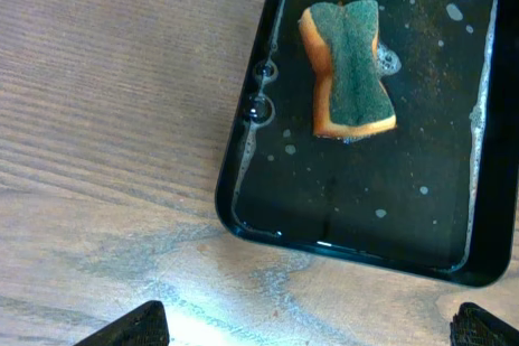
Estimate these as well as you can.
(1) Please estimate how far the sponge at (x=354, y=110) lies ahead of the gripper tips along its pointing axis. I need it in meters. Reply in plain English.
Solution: Depth-wise, along the approach, the sponge at (x=354, y=110) lies in front of the fingers by 0.166 m.
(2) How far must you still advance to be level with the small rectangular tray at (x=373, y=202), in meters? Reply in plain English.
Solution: Projected onto the approach axis, the distance from the fingertips to the small rectangular tray at (x=373, y=202) comes to 0.156 m.
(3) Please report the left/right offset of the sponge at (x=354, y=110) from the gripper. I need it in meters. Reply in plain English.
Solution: Relative to the jaws, the side-to-side position of the sponge at (x=354, y=110) is 0.029 m to the right.
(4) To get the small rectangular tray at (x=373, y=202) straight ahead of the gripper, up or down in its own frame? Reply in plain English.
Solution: In the gripper's own frame, pointing straight at the small rectangular tray at (x=373, y=202) requires the gripper to move down.
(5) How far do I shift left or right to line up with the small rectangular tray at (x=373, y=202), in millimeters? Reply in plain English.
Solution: The left-right offset of the small rectangular tray at (x=373, y=202) with respect to the end effector is 44 mm to the right.
